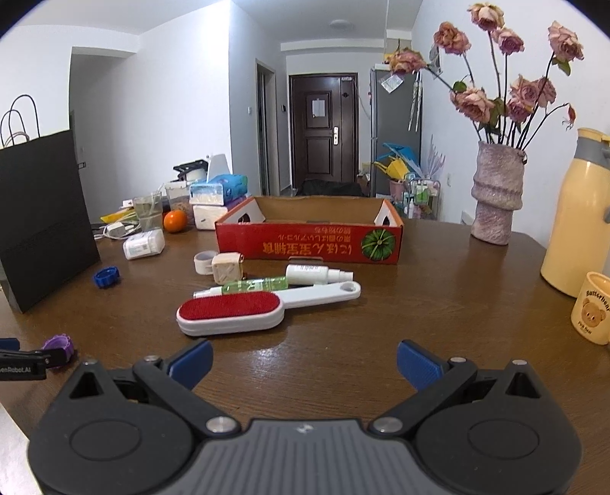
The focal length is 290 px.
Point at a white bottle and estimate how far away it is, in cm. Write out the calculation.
Location: (297, 273)
Endpoints: (285, 274), (352, 277)
Span in the image = √((352 − 285)² + (277 − 274)²) = 67 px
Actual span ≈ 9.6 cm
Distance from the camera = focal length × actual span ÷ span in the image = 290 × 9.6 ÷ 67 = 41.6 cm
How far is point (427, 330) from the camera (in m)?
0.318
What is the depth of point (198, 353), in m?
0.112
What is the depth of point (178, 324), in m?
0.339
